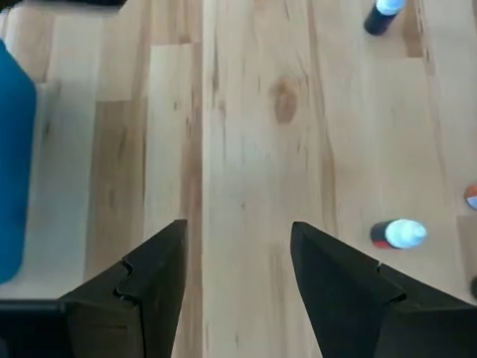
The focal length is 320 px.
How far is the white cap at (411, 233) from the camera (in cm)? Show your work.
True span: about 2.5 cm
Edges: (385, 233), (426, 233)
Span in pixels = 426 - 385 = 41 px
Distance from the camera = focal length * true span / span in pixels = 320 * 2.5 / 41 = 19.5 cm
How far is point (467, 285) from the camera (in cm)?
21.7
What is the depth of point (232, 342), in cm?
22.0
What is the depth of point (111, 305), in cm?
5.1
